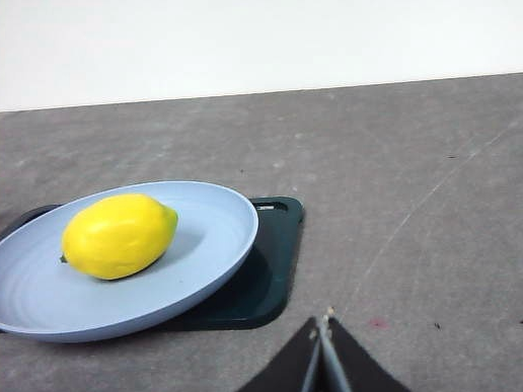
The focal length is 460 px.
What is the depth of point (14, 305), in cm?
31.0
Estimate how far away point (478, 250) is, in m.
0.344
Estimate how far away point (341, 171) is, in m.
0.478
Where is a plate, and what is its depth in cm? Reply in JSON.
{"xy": [42, 300], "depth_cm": 31.9}
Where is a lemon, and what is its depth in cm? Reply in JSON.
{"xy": [123, 232], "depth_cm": 31.2}
